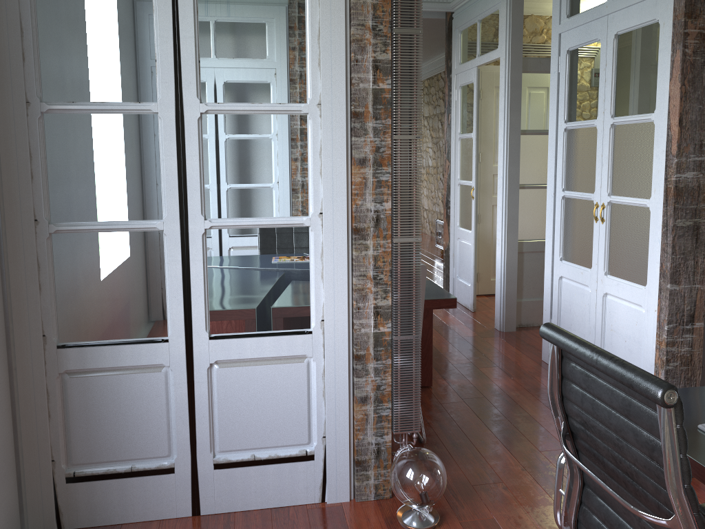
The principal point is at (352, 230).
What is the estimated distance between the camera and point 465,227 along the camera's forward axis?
571cm

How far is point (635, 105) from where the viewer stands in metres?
3.19

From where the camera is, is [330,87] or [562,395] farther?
[330,87]

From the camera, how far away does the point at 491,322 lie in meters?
5.22

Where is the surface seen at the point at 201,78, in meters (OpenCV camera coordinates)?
(-0.56, -0.56, 2.25)

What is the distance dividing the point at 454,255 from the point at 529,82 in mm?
1872

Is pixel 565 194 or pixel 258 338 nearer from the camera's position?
pixel 258 338

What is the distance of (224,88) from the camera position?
227 cm

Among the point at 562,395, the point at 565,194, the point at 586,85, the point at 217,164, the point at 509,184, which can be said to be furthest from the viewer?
the point at 509,184

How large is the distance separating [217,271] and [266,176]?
410mm

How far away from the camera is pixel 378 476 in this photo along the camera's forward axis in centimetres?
252

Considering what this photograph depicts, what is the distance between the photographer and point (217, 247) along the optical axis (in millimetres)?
2329

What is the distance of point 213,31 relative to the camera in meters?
2.24

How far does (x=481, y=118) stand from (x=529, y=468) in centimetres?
390

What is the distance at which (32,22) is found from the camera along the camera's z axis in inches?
83.4

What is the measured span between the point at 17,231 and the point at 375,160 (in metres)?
1.33

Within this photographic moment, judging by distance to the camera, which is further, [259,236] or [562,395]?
[259,236]

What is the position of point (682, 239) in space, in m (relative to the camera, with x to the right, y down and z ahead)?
(1.37, 0.04, 2.53)

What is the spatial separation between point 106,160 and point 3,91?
0.40 meters

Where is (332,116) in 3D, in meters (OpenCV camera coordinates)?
(-0.08, -0.44, 2.32)

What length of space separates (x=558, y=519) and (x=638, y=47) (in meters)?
2.49

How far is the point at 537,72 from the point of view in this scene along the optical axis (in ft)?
15.8

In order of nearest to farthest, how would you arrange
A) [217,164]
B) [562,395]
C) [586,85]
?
[562,395]
[217,164]
[586,85]
